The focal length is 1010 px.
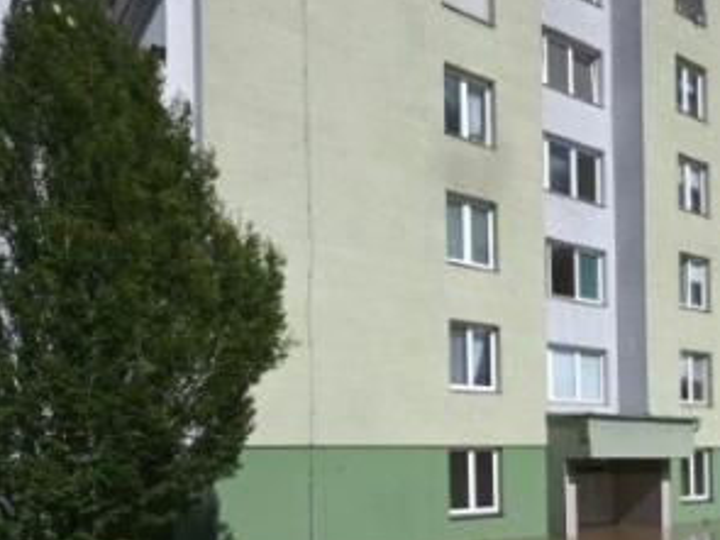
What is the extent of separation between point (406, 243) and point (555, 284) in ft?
16.8

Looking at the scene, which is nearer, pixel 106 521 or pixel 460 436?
pixel 106 521

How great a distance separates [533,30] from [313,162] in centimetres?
743

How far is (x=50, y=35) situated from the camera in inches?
496

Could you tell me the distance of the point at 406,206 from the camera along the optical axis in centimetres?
2120

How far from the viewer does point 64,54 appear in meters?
12.5

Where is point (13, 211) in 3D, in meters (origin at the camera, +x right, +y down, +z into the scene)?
(-3.70, -0.59, 11.89)

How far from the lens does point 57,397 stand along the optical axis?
37.1 ft

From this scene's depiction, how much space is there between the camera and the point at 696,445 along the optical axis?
26.4 meters

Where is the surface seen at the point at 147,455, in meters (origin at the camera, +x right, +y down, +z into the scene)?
(-2.33, 2.09, 11.65)

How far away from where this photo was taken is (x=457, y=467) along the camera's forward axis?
21773 millimetres

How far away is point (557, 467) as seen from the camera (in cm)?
2319

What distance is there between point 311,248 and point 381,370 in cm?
280

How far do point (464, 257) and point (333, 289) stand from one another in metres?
3.76

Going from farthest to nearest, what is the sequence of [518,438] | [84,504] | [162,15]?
1. [518,438]
2. [162,15]
3. [84,504]

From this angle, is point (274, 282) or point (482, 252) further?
point (482, 252)

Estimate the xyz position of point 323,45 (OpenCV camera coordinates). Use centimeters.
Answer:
(-61, -427, 2040)

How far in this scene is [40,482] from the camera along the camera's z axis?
36.6 ft

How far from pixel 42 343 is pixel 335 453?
348 inches

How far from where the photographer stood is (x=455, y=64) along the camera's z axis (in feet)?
74.0

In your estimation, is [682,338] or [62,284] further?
[682,338]

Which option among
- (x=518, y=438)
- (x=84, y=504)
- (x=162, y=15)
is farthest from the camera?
(x=518, y=438)

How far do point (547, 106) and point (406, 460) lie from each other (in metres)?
9.67
